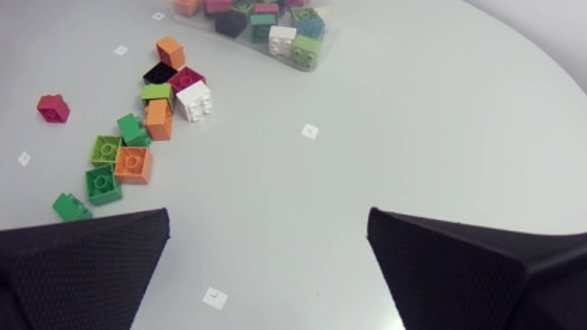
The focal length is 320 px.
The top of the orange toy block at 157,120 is 3.2 cm above the work surface.
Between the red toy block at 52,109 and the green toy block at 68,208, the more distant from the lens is the red toy block.
